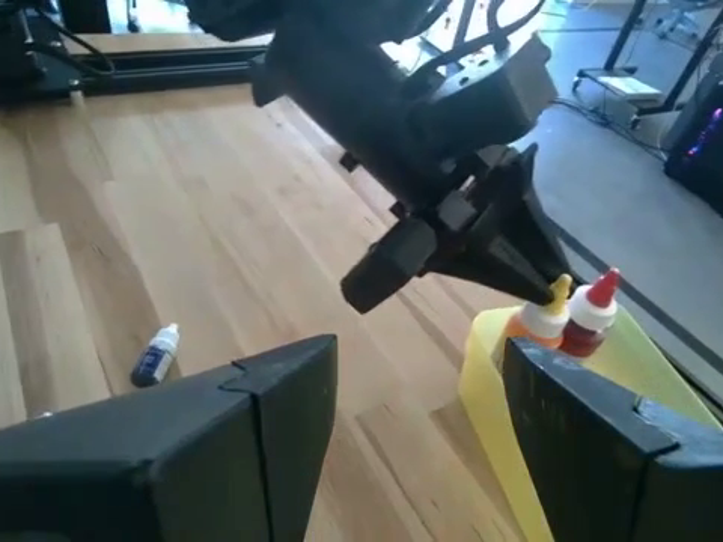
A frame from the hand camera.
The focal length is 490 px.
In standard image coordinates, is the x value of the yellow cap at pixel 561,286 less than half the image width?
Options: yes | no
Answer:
no
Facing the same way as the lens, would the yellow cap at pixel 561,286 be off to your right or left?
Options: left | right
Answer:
right
